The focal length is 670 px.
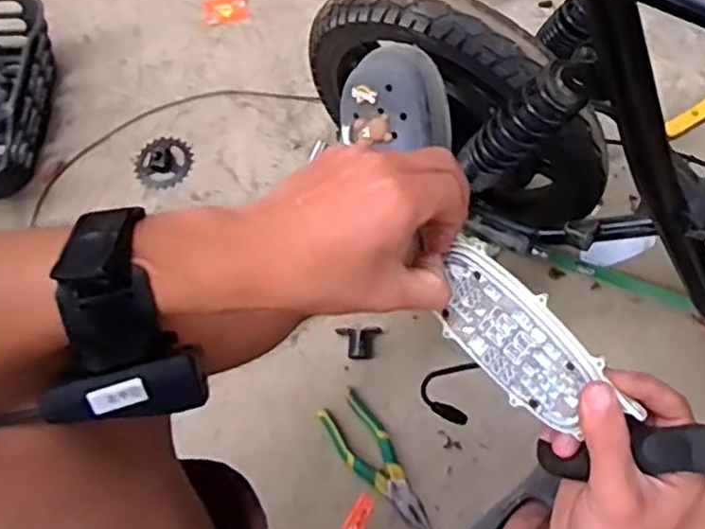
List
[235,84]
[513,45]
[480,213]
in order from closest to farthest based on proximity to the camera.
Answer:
[513,45]
[480,213]
[235,84]

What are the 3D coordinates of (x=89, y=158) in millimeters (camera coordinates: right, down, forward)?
(-397, -167, 1098)

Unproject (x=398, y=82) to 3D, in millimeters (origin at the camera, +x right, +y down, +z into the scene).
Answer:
(46, -177, 642)

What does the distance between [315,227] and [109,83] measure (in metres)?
0.94

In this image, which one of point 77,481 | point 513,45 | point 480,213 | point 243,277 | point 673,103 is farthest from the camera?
point 673,103

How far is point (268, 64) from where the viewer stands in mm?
1081

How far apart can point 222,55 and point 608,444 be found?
995 mm

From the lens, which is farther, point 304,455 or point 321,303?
point 304,455

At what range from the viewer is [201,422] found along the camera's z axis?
3.105 ft

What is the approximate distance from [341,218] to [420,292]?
63 mm

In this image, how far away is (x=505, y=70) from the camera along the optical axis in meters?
0.61

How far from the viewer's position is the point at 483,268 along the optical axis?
0.36 meters

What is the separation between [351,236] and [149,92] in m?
0.94

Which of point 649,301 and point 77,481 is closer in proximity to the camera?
point 77,481

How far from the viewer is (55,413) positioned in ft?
1.10

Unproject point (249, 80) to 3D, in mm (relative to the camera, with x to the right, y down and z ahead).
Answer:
(-160, -296, 1094)

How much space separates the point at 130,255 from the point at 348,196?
99mm

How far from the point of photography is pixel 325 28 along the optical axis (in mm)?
732

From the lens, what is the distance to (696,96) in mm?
968

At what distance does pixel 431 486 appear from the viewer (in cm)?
87.4

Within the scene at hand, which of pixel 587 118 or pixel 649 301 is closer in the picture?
pixel 587 118

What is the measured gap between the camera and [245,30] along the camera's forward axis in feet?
3.76

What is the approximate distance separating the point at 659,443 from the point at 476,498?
565mm
